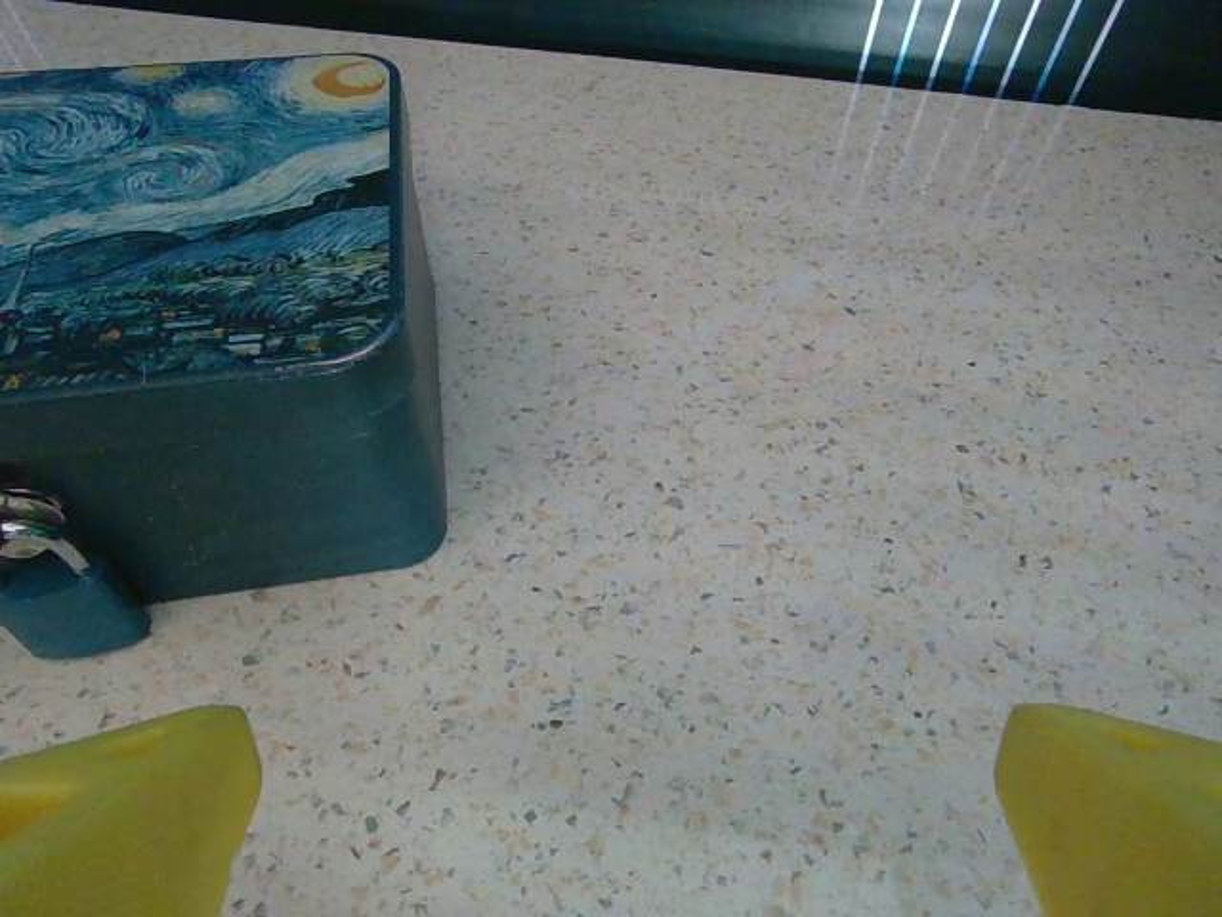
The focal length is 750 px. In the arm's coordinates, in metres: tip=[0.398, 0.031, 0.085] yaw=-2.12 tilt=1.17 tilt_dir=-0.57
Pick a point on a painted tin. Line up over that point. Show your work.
Painted tin: at (210, 287)
Where the gripper would land: (608, 880)
Error right in the image ≈ -0.080 m
Error up in the image ≈ 0.088 m
Image right, in the arm's axes = (cos(yaw), sin(yaw)) = (cos(-2.12), sin(-2.12)) = (-0.522, -0.853)
Image up, in the arm's axes = (-sin(yaw), cos(yaw)) = (0.853, -0.522)
Move = error right * image right + error up * image up = -0.080 * (-0.522, -0.853) + 0.088 * (0.853, -0.522) = (0.117, 0.022) m
Target = tip + move = (0.398, 0.031) + (0.117, 0.022) = (0.515, 0.053) m
Distance to move = sqrt(0.117^2 + 0.022^2) = 0.119 m
Lined up before moving (within 0.02 m)? 0.119 >= 0.02, so no
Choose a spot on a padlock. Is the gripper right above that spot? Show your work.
Padlock: at (58, 598)
Where the gripper would land: (608, 880)
Error right in the image ≈ -0.119 m
Error up in the image ≈ 0.049 m
Image right, in the arm's axes = (cos(yaw), sin(yaw)) = (cos(-2.12), sin(-2.12)) = (-0.522, -0.853)
Image up, in the arm's axes = (-sin(yaw), cos(yaw)) = (0.853, -0.522)
Move = error right * image right + error up * image up = -0.119 * (-0.522, -0.853) + 0.049 * (0.853, -0.522) = (0.104, 0.076) m
Target = tip + move = (0.398, 0.031) + (0.104, 0.076) = (0.502, 0.107) m
Distance to move = sqrt(0.104^2 + 0.076^2) = 0.129 m
Lined up (within 0.02 m)? 0.129 >= 0.02, so no
